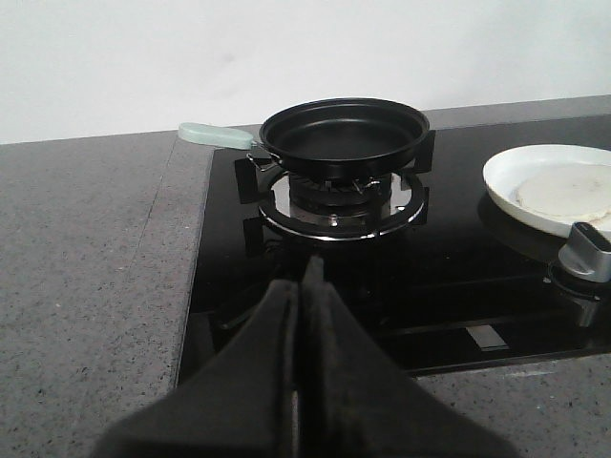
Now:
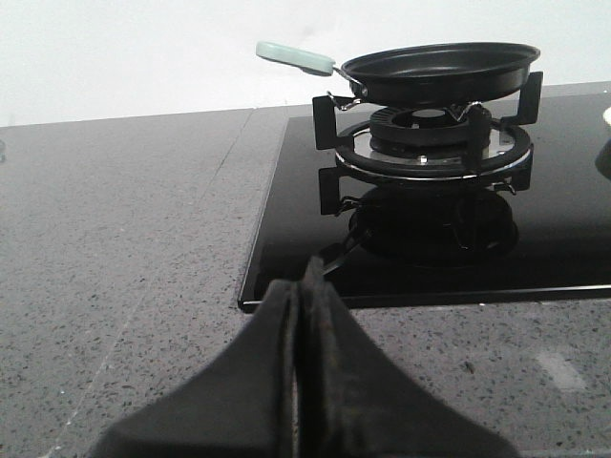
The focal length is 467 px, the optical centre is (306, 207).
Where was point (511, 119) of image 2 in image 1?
[409, 170]
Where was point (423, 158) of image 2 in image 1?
[334, 217]
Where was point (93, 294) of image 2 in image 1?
[39, 389]
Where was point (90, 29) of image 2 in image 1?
[0, 56]
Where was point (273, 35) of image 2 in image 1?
[194, 63]
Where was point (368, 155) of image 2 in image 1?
[288, 208]
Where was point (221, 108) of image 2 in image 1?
[145, 131]
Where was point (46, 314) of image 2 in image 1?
out of view
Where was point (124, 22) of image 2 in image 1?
[37, 49]
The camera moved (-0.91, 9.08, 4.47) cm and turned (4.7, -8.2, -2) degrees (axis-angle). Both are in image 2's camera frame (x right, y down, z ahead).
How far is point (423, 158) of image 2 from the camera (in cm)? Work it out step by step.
In image 1: (334, 217)
Lens distortion: small
With the camera's turn undone = (334, 217) rotated by (-4.7, 8.2, 2) degrees = (401, 258)
Parallax in y = 258 - 158 = 100 px
Pixels from centre = 258 - 207 = 51 px
Depth = (focal length · move down - pixels from centre · move ahead) / parallax = (467 · 9.08 - 51 · 4.47) / 100 = (4240.36 - 227.97) / 100 = 4012.39 / 100 = 40.1 cm
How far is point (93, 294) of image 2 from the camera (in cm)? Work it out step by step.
In image 1: (39, 389)
Lens distortion: small
With the camera's turn undone = (39, 389) rotated by (-4.7, 8.2, 2) degrees = (108, 412)
Parallax in y = 412 - 294 = 118 px
Pixels from centre = 412 - 207 = 205 px
Depth = (focal length · move down - pixels from centre · move ahead) / parallax = (467 · 9.08 - 205 · 4.47) / 118 = (4240.36 - 916.35) / 118 = 3324.01 / 118 = 28.2 cm
